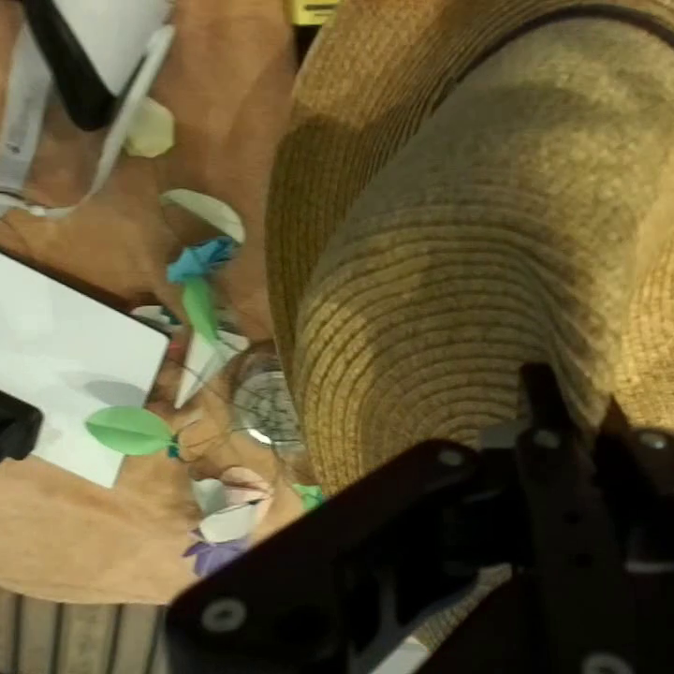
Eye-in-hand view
Would sliding the green leaf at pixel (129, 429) rightward in the image start closing the horizontal gap to the tan woven straw sun hat?
yes
If the green leaf and the tan woven straw sun hat were lined up directly in front of the lens without changing how far each is from it, which would be at least partly hidden, the green leaf or the tan woven straw sun hat?
the green leaf
Would the green leaf need a longer hook than the tan woven straw sun hat to pull it in to the camera?
yes
If a vertical line swept across the image from left to right, which would it hit last: the green leaf or the tan woven straw sun hat?
the tan woven straw sun hat
In a y-up frame laid over the photo, is the y component of the offset vector from the tan woven straw sun hat toward the green leaf positive or negative?
negative
